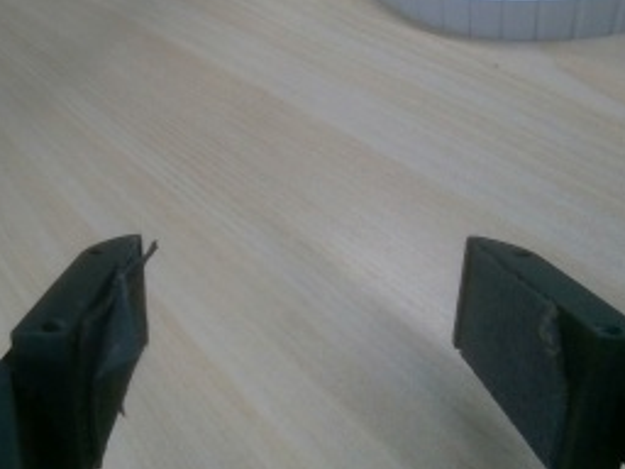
Camera-to-spot at pixel [369, 426] range, in centimetres? About 13.1cm
Along the viewing direction, how far away is the spot at pixel [37, 74], in centimetres? About 24.9cm
For this photo, is the spot at pixel [506, 45] or the spot at pixel [64, 467] closer to the camera? The spot at pixel [64, 467]
Which of the spot at pixel [330, 409] or the spot at pixel [13, 177] is the shorter distance from the camera? The spot at pixel [330, 409]
Work out how far the spot at pixel [372, 138] is from the camera's viewpoint. Answer in centimetres. About 17.4cm
Length of the straight line joining the spot at pixel [506, 45] and the spot at pixel [64, 467], in centimetres? About 17.2cm
